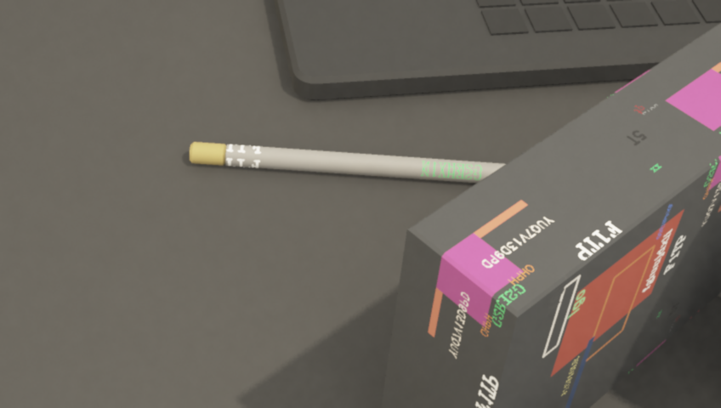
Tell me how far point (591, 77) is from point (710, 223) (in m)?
0.146

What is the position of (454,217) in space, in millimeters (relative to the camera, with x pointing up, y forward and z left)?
(-3, 273, -23)

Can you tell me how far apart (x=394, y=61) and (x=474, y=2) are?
5.6cm

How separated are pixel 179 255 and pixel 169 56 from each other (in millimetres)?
108

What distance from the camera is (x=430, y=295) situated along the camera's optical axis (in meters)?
0.277

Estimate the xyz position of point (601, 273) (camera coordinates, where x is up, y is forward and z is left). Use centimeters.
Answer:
(-1.7, 27.9, -6.0)

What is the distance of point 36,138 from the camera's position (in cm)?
41.6

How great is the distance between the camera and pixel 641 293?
0.316m

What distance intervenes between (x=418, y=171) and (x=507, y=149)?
4.1 cm

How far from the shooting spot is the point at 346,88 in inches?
17.27

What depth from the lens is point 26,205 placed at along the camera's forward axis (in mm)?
393

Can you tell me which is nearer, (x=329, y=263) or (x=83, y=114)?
(x=329, y=263)

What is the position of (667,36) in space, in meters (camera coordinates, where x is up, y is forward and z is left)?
(0.070, 0.469, -0.128)

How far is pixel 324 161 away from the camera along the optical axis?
0.409 metres

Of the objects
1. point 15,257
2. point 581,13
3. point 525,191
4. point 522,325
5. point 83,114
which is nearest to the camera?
point 522,325

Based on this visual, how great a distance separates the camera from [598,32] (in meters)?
0.467

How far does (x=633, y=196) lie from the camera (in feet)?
0.928

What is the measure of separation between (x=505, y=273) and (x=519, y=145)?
0.581 ft

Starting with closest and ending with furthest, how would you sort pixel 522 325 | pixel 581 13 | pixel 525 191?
pixel 522 325 → pixel 525 191 → pixel 581 13

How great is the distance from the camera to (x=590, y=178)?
287 mm

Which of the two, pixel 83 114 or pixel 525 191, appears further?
pixel 83 114

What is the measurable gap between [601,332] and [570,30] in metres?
0.191

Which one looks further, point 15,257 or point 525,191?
point 15,257
